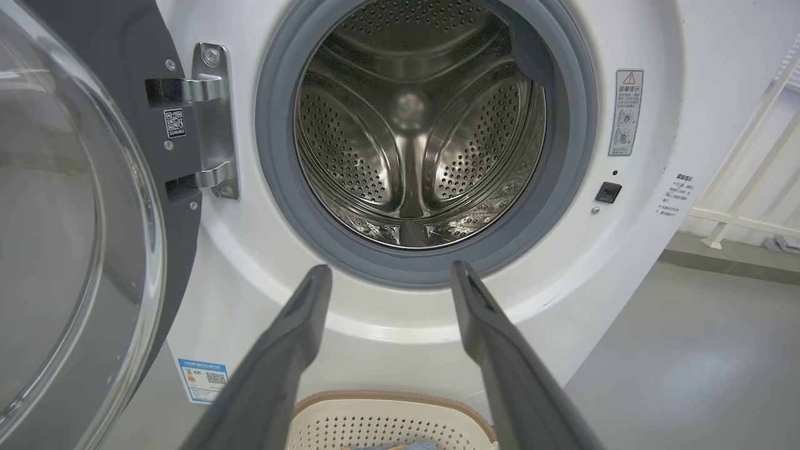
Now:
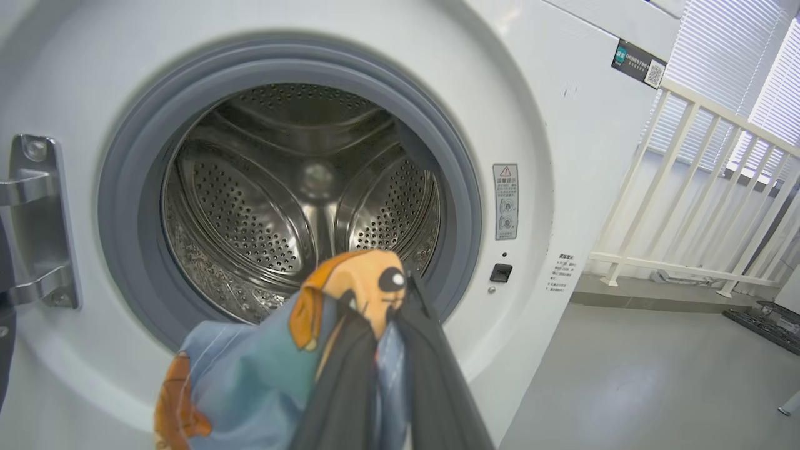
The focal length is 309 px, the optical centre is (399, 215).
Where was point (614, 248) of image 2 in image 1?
[724, 205]
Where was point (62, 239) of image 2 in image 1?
[228, 137]
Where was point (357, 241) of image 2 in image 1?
[443, 175]
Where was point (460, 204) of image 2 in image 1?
[575, 115]
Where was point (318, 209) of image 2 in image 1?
[408, 140]
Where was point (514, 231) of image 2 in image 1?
[629, 147]
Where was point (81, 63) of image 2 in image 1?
out of view
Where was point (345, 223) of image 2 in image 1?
[434, 155]
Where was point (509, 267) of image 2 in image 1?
[617, 187]
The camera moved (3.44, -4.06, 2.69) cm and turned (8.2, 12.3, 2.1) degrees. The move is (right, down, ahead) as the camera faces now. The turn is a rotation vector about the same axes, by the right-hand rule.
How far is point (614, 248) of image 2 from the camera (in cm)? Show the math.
Same point in image 1: (724, 205)
Lens distortion: too large to triangulate
Depth ~ 121.9 cm
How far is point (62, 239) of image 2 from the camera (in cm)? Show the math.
Same point in image 1: (228, 137)
Lens distortion: too large to triangulate
Depth ~ 20.0 cm
